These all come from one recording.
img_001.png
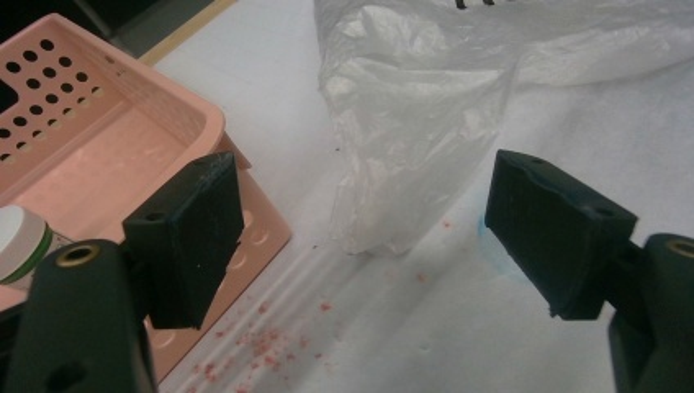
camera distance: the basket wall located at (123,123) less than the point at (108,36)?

Yes.

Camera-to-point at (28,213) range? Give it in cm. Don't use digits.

Eighteen centimetres.

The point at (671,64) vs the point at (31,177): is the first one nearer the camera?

Yes.

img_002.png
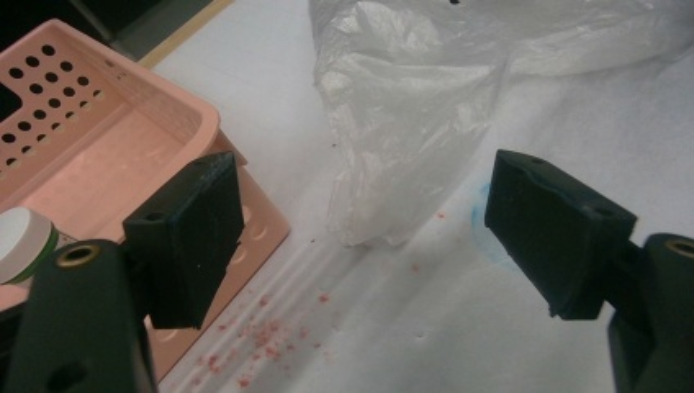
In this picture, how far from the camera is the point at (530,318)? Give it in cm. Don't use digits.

Fourteen centimetres.

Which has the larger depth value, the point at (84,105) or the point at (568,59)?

The point at (84,105).

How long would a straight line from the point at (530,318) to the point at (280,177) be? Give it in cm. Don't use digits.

Fifteen centimetres.

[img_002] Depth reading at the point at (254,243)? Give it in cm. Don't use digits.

Eighteen centimetres.

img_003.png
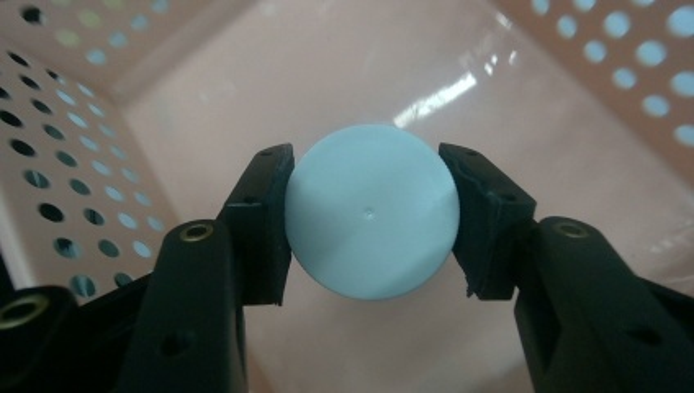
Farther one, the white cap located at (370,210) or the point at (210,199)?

The point at (210,199).

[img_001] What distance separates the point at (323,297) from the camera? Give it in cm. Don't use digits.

Seventeen centimetres.

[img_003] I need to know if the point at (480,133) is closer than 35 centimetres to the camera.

Yes.

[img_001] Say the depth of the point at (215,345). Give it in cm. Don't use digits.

Seventeen centimetres.

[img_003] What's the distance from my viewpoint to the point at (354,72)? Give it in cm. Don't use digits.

Eighteen centimetres.

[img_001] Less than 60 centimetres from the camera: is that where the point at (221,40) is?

Yes.

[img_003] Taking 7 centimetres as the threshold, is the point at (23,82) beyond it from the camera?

Yes.

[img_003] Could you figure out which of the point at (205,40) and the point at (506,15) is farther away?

The point at (205,40).

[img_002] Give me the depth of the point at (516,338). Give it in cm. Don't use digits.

Thirteen centimetres.

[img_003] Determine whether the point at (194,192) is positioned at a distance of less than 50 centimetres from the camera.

Yes.

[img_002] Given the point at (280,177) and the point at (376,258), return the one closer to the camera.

The point at (376,258).

